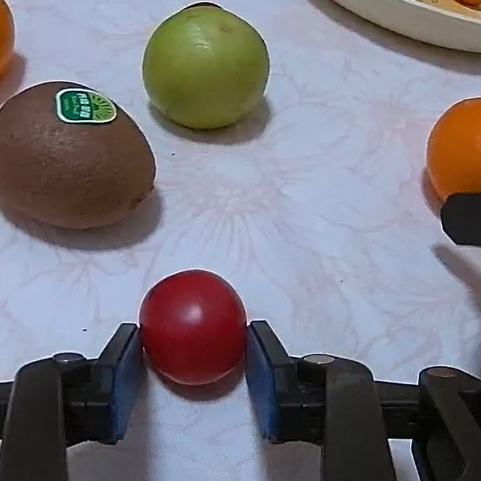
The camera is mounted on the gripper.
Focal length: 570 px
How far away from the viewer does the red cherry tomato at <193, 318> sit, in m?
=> Around 0.144 metres
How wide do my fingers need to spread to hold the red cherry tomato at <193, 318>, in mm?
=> Around 28 millimetres
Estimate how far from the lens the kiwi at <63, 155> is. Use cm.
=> Around 17.7 centimetres
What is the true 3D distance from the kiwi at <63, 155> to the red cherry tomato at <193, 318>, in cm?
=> Around 7.0 centimetres
